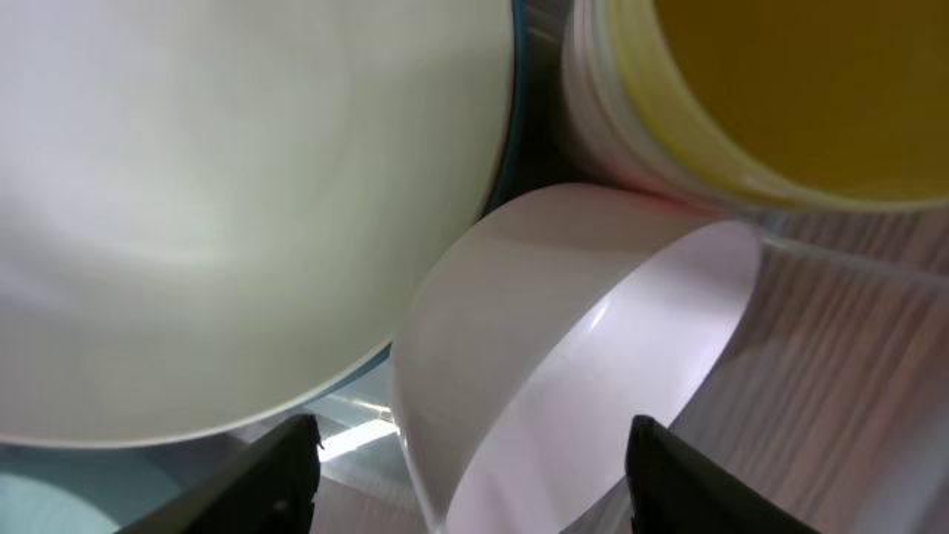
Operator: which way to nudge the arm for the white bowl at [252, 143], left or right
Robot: left
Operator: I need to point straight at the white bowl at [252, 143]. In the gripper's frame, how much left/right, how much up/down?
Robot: left by 7.7 centimeters; up by 3.8 centimeters
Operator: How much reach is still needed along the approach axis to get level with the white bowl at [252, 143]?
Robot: 9.9 centimeters
